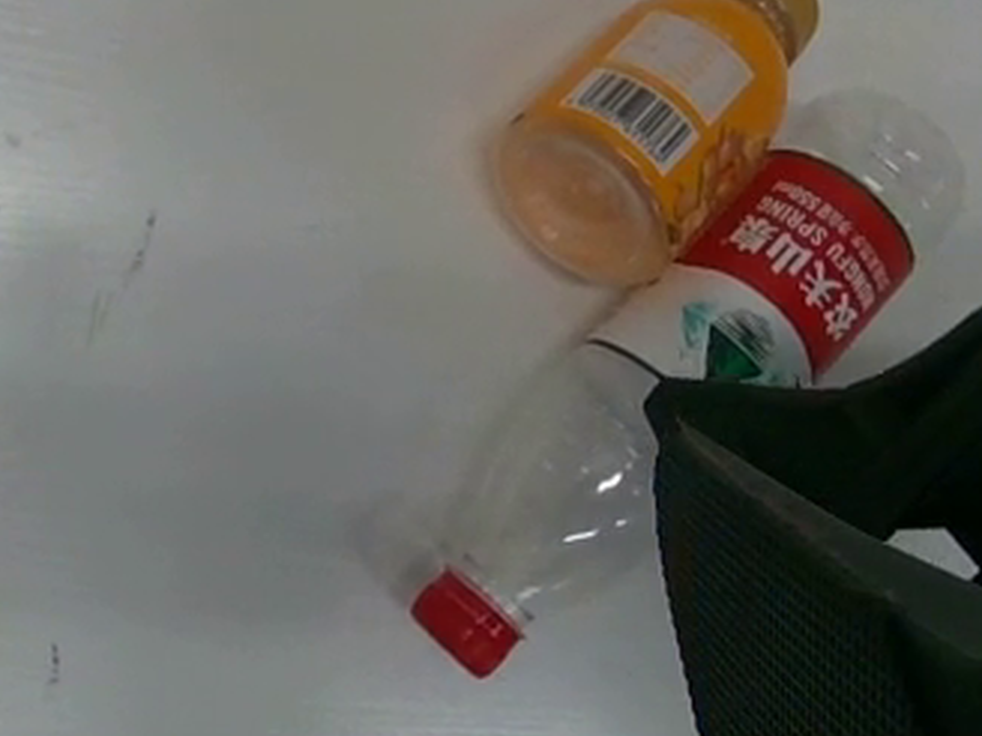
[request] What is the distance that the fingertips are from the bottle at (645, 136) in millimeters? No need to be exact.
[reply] 208 millimetres
